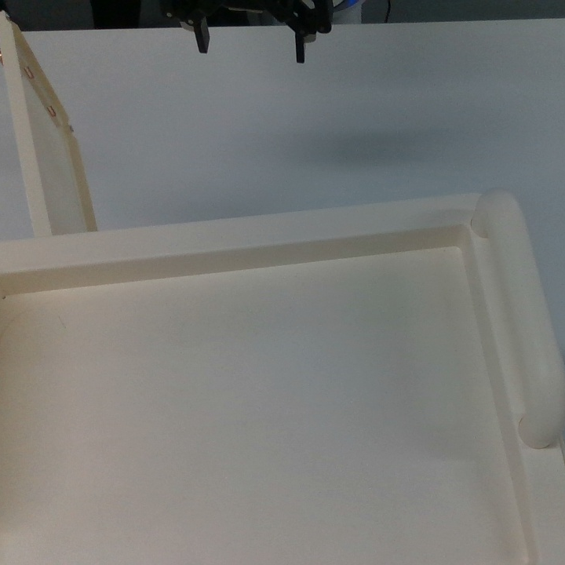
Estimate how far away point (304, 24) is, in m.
0.633
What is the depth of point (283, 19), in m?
0.618
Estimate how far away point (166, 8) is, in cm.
62.3
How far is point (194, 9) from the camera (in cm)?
62.2
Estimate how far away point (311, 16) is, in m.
0.636
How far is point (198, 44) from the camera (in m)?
0.669
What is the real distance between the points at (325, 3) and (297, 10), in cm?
4.5
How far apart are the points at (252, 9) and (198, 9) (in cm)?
4.6
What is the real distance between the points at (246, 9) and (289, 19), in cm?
3.9
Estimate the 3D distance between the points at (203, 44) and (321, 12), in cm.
12.6
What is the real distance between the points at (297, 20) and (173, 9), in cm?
11.0
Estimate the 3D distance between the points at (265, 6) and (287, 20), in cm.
2.3
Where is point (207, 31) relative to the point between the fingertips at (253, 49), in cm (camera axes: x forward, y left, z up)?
-1.1, 4.2, 1.4
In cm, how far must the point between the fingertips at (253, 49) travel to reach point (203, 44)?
4.7
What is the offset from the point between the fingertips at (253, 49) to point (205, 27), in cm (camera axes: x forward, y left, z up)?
-1.8, 4.2, 1.5
